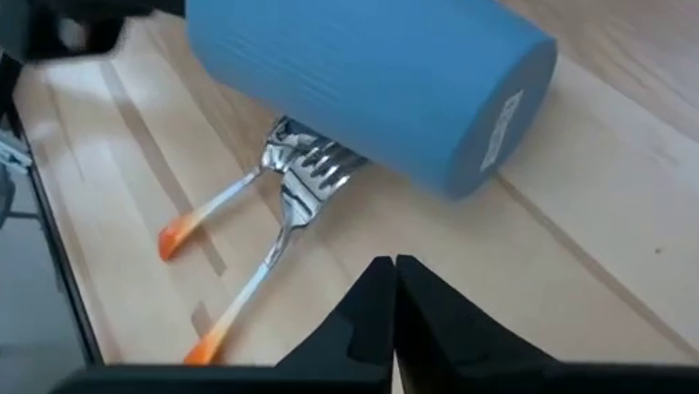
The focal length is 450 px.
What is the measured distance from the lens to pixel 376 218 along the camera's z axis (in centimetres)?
18.6

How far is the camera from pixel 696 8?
12.7cm

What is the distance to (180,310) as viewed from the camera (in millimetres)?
263

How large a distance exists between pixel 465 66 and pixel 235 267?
0.555 feet

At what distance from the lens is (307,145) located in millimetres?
192

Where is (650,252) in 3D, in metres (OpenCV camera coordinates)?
(0.087, 0.016, 0.128)

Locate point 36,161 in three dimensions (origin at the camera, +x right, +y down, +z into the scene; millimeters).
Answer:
(-313, -35, 440)

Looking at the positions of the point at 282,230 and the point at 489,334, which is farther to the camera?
the point at 282,230

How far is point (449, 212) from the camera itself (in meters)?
0.167

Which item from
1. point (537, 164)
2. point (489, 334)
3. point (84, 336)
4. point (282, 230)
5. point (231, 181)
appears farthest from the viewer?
point (84, 336)

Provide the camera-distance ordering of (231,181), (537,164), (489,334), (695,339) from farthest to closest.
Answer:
(231,181)
(537,164)
(695,339)
(489,334)

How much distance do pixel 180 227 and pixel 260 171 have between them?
68 millimetres

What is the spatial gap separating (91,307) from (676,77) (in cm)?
37.6

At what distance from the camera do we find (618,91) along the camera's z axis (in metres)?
0.137

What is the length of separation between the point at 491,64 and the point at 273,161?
0.117m

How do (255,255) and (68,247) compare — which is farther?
(68,247)

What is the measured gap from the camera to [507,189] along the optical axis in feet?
0.507

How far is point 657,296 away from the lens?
12.5 cm

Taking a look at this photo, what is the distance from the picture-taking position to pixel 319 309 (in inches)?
7.85

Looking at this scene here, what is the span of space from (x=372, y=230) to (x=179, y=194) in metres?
0.148

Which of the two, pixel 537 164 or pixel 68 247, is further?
pixel 68 247

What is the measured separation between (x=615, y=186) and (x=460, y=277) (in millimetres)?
59

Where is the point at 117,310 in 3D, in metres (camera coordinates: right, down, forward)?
(-0.163, 0.080, 0.309)
